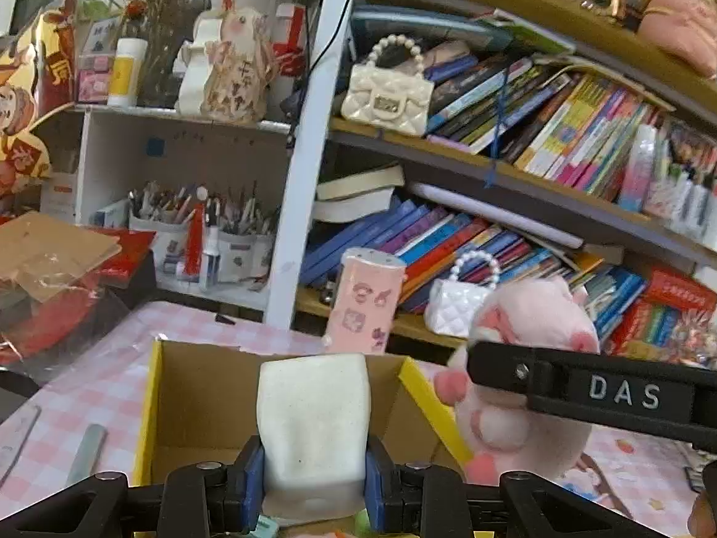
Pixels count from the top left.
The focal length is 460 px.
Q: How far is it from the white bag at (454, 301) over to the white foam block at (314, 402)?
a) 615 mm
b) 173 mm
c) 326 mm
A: a
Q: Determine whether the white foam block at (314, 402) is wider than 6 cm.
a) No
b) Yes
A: a
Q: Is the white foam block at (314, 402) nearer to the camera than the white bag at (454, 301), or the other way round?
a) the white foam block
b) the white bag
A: a
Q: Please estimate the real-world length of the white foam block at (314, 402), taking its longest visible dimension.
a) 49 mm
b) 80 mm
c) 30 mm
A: a
